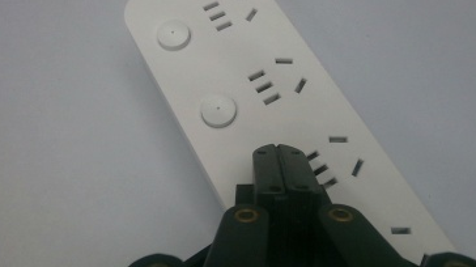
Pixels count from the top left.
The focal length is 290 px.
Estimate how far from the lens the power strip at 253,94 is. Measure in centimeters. 11.8 cm
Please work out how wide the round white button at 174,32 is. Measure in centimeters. 1.4 cm
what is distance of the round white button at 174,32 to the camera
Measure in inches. 4.9 in
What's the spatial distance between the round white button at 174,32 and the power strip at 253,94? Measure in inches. 1.8 in
